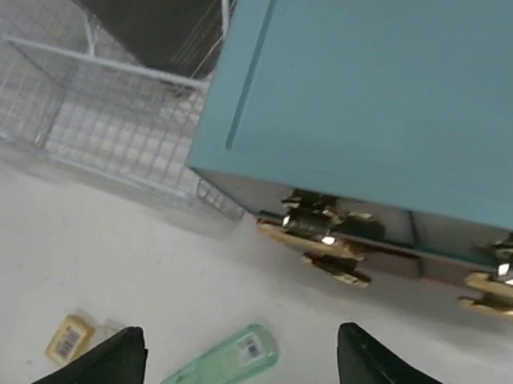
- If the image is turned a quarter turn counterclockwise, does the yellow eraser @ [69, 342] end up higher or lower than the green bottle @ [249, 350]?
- Lower.
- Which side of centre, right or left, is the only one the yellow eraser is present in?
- Left.
